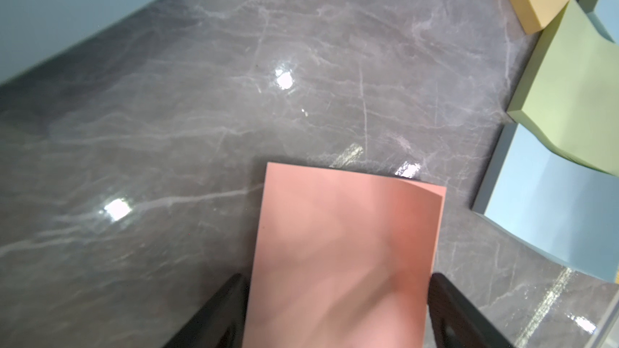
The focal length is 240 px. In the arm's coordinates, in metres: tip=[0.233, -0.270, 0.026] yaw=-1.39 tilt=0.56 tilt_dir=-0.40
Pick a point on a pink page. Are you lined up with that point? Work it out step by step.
Pink page: at (348, 230)
Spot straight below the gripper: (334, 277)
Gap right in the picture ≈ 0.006 m
Gap up in the picture ≈ 0.018 m
Picture right, in the arm's axes = (cos(yaw), sin(yaw)) = (cos(-1.39), sin(-1.39)) = (0.180, -0.984)
Picture up, in the arm's axes = (-sin(yaw), cos(yaw)) = (0.984, 0.180)
Move = gap right × picture right + gap up × picture up = 0.006 × (0.180, -0.984) + 0.018 × (0.984, 0.180) = (0.019, -0.003) m
New position = tip + move = (0.233, -0.270) + (0.019, -0.003) = (0.252, -0.273) m
Distance to move = √(0.019² + (-0.003)²) = 0.019 m
Lined up (within 0.02 m)? 0.019 < 0.02, so yes
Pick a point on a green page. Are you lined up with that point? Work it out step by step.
Green page: at (589, 86)
Spot straight below the gripper: (334, 277)
Gap right in the picture ≈ 0.161 m
Gap up in the picture ≈ 0.085 m
Picture right, in the arm's axes = (cos(yaw), sin(yaw)) = (cos(-1.39), sin(-1.39)) = (0.180, -0.984)
Picture up, in the arm's axes = (-sin(yaw), cos(yaw)) = (0.984, 0.180)
Move = gap right × picture right + gap up × picture up = 0.161 × (0.180, -0.984) + 0.085 × (0.984, 0.180) = (0.113, -0.143) m
New position = tip + move = (0.233, -0.270) + (0.113, -0.143) = (0.346, -0.413) m
Distance to move = √(0.113² + (-0.143)²) = 0.182 m
Lined up (within 0.02 m)? 0.182 ≥ 0.02, so no
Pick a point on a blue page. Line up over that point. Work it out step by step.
Blue page: at (562, 206)
Spot straight below the gripper: (334, 277)
Gap right in the picture ≈ 0.135 m
Gap up in the picture ≈ 0.019 m
Picture right, in the arm's axes = (cos(yaw), sin(yaw)) = (cos(-1.39), sin(-1.39)) = (0.180, -0.984)
Picture up, in the arm's axes = (-sin(yaw), cos(yaw)) = (0.984, 0.180)
Move = gap right × picture right + gap up × picture up = 0.135 × (0.180, -0.984) + 0.019 × (0.984, 0.180) = (0.043, -0.129) m
New position = tip + move = (0.233, -0.270) + (0.043, -0.129) = (0.276, -0.399) m
Distance to move = √(0.043² + (-0.129)²) = 0.136 m
Lined up before the move (within 0.02 m)? 0.136 ≥ 0.02, so no
